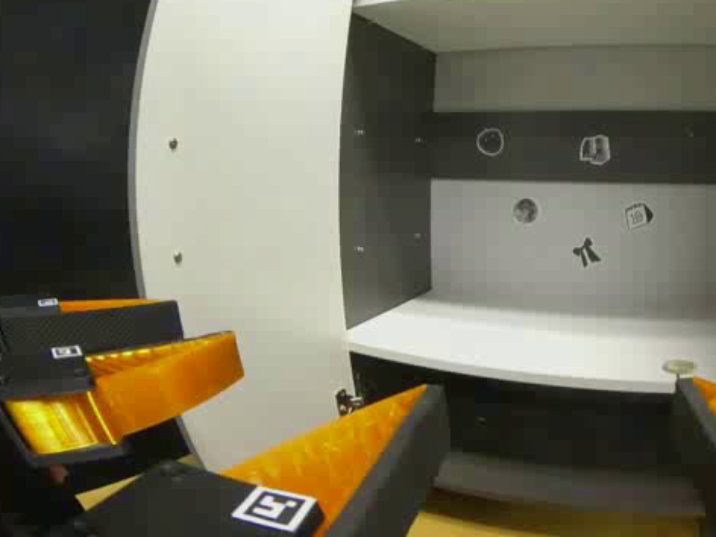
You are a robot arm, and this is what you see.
Depth check: is the surface at 678,296 in front of the surface at 279,240 from the camera's point of view?
=> No
Depth check: is the surface at 288,23 in front of the surface at 234,5 from the camera's point of view?
=> No
Depth check: is the surface at 628,370 in front of the surface at 446,296 from the camera's point of view?
=> Yes
What's the distance from my viewpoint to the surface at 637,185?
=> 60.6 cm
Find the real distance, not the image one, between the surface at 637,185 and the surface at 628,370.
=> 34.5 cm
